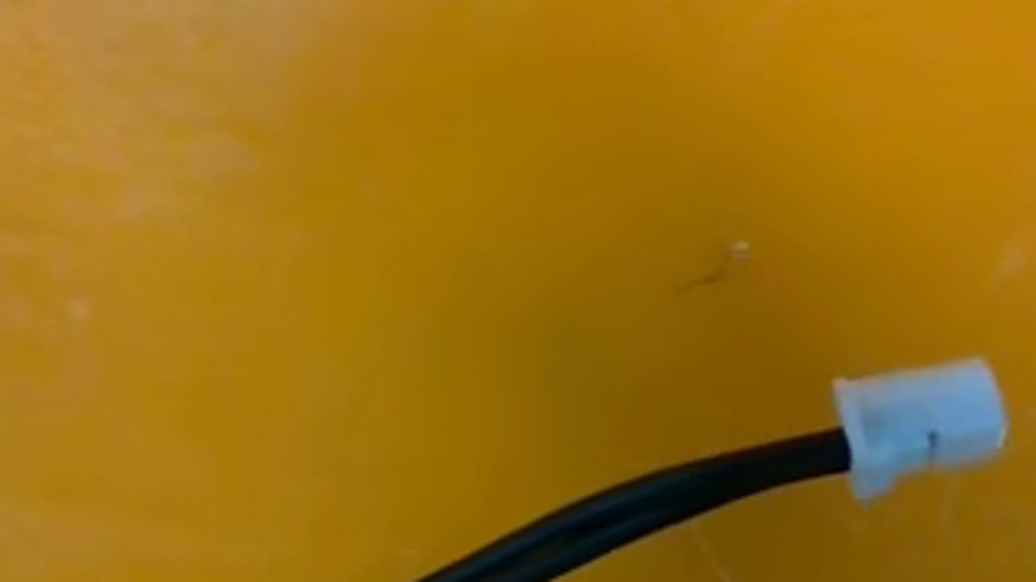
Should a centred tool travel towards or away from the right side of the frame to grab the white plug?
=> Towards
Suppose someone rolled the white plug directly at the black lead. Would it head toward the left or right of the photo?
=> Left
